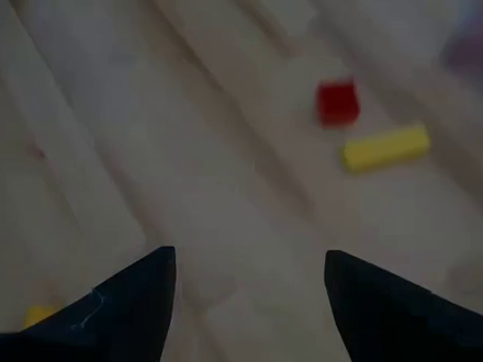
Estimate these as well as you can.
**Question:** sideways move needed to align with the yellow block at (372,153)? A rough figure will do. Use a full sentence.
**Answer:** The left/right gap between the gripper fingers and the yellow block at (372,153) measures 5 in to the right.

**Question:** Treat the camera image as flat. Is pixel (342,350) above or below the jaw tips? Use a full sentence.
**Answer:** Pixel (342,350) appears below the jaw tips in the camera image.

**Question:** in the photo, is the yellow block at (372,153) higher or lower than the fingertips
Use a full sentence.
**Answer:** In the photo, the yellow block at (372,153) appears higher than the fingertips.

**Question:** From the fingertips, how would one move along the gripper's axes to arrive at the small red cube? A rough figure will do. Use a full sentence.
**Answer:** Along the gripper's own axes, the small red cube is offset from the fingertips by 4 in to the right, 1 in up and 9 in forward.

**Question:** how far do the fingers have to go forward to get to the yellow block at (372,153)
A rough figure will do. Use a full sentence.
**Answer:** The along-axis distance from the fingertips to the yellow block at (372,153) works out to 8 in.

